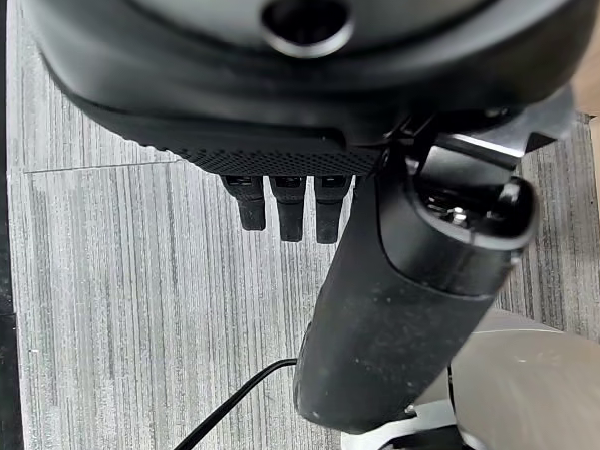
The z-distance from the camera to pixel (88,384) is 0.62 meters.
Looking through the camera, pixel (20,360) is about 0.62 meters away.
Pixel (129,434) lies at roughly 0.61 meters from the camera.
